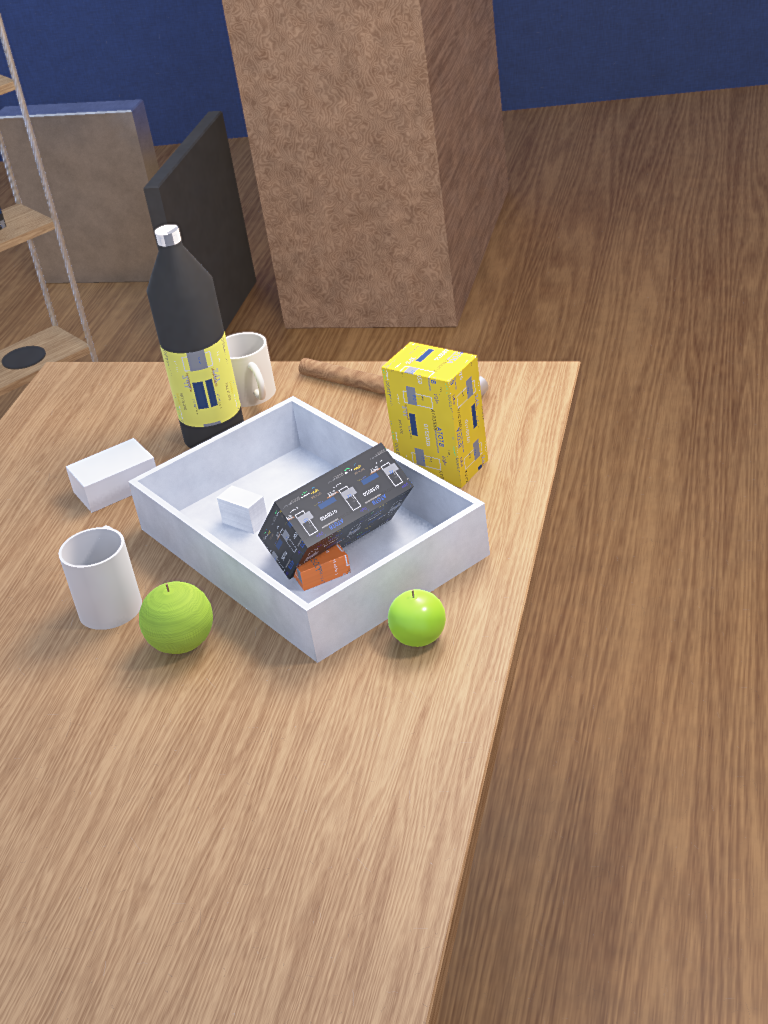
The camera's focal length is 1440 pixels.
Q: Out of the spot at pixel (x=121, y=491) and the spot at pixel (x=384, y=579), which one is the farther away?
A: The spot at pixel (x=121, y=491).
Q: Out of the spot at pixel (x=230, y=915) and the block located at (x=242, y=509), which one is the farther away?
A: The block located at (x=242, y=509).
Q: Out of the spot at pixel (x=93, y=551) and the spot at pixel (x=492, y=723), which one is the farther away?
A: The spot at pixel (x=93, y=551).
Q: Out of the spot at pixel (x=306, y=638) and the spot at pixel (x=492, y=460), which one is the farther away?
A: The spot at pixel (x=492, y=460).
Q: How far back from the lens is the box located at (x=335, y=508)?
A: 1.67 metres.
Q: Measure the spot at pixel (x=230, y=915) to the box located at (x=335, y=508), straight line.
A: 0.52 metres.
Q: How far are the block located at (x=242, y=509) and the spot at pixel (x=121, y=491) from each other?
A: 0.21 metres.
